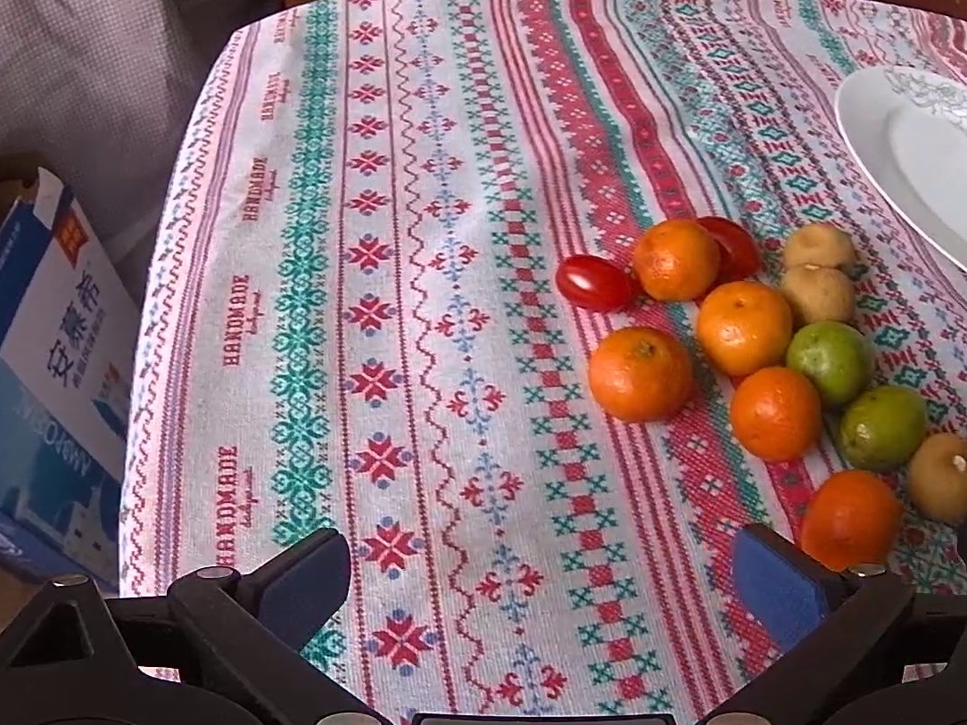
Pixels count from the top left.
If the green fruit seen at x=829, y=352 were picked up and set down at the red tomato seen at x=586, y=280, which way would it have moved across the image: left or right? Left.
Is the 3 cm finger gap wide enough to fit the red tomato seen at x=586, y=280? Yes.
